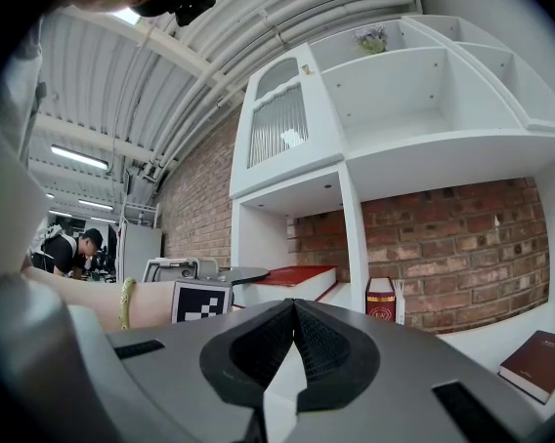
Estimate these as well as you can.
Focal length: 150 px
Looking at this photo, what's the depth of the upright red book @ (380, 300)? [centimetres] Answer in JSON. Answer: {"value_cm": 19.4}
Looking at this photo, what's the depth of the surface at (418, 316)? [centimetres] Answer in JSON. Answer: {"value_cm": 28.0}
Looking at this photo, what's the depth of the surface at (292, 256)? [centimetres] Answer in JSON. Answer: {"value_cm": 59.4}
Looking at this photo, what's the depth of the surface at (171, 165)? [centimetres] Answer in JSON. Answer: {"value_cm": 232.5}
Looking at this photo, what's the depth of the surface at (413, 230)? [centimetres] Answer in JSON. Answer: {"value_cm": 34.4}
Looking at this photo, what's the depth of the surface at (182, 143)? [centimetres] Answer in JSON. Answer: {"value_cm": 163.3}
